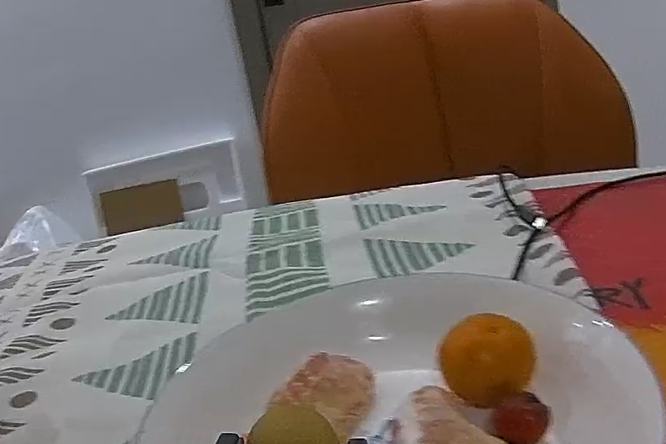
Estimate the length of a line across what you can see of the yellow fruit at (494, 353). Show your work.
Physical span ≈ 4.2 cm
Edge pixels: (444, 380), (529, 335)
Apparent span = sqrt((529 - 444)^2 + (380 - 335)^2) = 96 px
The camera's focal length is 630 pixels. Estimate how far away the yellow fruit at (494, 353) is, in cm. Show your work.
Depth = focal length * physical span / apparent span = 630 * 4.2 / 96 = 27.6 cm
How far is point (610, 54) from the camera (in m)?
1.269
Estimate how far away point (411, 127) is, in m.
0.772
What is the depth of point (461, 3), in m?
0.768
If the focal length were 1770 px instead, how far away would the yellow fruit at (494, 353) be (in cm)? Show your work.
Depth = focal length * physical span / apparent span = 1770 * 4.2 / 96 = 77.4 cm
